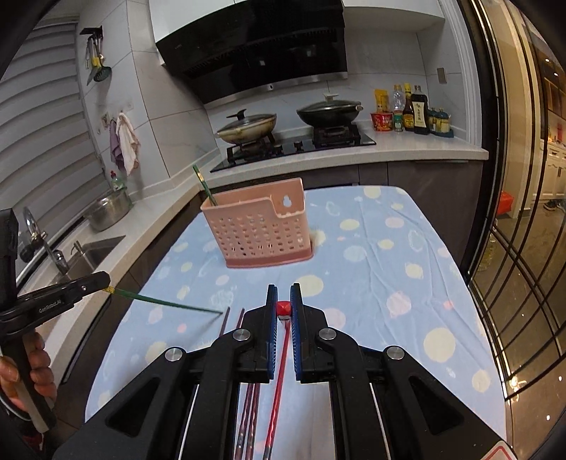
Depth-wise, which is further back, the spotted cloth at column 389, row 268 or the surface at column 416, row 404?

spotted cloth at column 389, row 268

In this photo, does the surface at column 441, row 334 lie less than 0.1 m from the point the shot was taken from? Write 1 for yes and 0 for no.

0

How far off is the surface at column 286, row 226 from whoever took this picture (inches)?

15.1

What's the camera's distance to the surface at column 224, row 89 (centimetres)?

104.2

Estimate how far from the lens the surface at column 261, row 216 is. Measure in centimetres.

37.1

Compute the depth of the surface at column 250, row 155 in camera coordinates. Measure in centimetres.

102.0

